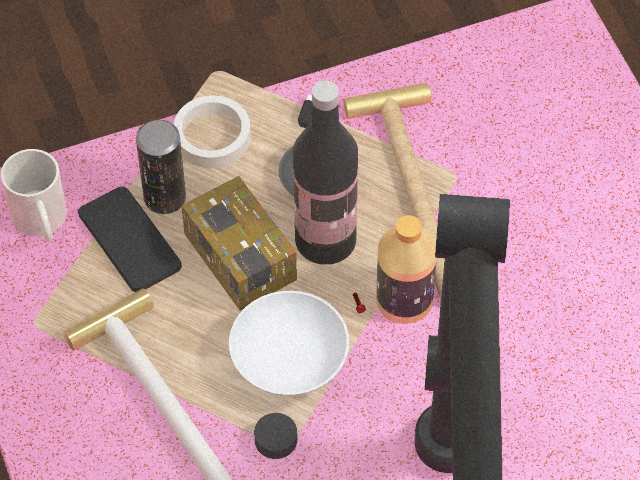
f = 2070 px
How far does the hammer located at (402, 148) lie from the point of view of this shot? Tell me briefly. About 2.61 m.
Depth-wise, the bottle located at (325, 182) or the surface at (126, 118): which comes first? Answer in a sentence. Pretty sure it's the bottle located at (325, 182).
Would the bowl located at (289, 343) be more than 1.3 m from the camera in this shot? (yes/no) yes
Give me the depth of the surface at (346, 115). Tell me briefly. Approximately 2.67 m.
Compute the norm of the vector from the bottle located at (325, 182) to the surface at (346, 115). Tell me briefly. Best guess: 0.28 m.
Estimate the distance between the camera and the surface at (46, 165). Tell me briefly. Estimated at 2.55 m.
